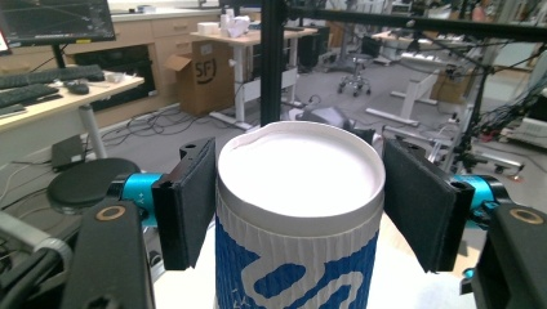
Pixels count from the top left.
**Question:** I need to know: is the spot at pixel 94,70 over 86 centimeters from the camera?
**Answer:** Yes

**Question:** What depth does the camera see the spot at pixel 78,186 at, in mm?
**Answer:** Roughly 1024 millimeters

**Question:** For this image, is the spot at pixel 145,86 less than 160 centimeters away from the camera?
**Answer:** No

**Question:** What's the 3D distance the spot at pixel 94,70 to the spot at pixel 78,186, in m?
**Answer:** Roughly 0.747 meters

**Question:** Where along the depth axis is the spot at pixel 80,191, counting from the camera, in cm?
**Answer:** Roughly 99.6 centimeters

